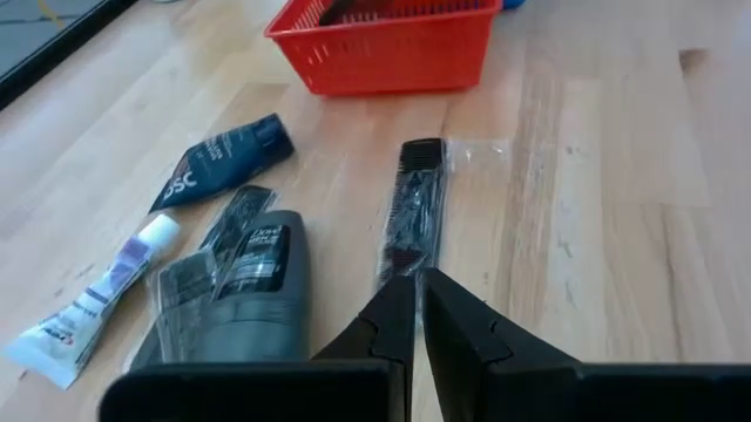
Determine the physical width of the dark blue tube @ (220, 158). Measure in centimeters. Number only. 3.8
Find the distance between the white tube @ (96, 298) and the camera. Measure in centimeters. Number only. 20.5
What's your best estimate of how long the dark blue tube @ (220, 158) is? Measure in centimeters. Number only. 8.8
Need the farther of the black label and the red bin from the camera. red bin
